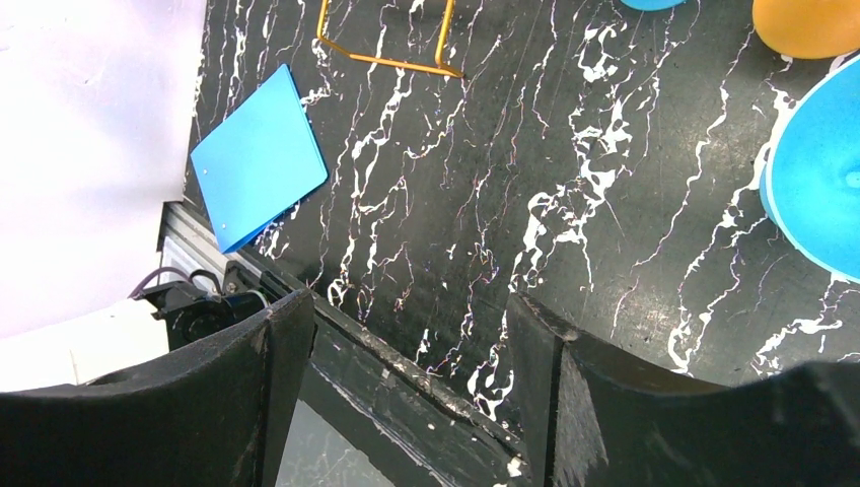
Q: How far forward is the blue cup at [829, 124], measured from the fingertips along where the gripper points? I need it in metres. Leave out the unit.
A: 0.064
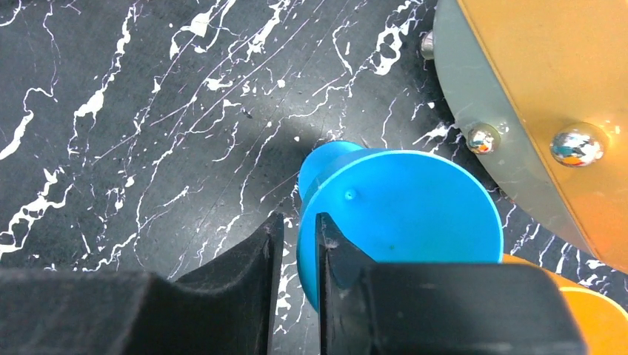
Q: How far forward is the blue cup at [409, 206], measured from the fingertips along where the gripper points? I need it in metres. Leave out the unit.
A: 0.020
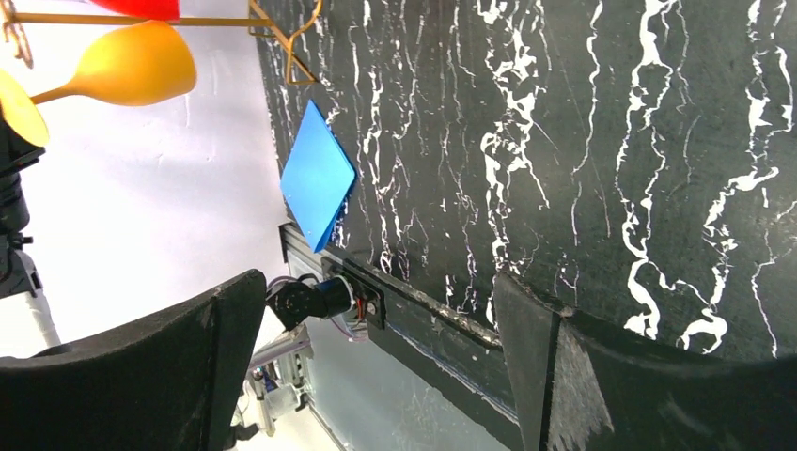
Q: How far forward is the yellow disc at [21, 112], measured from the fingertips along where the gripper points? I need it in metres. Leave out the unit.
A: 0.241
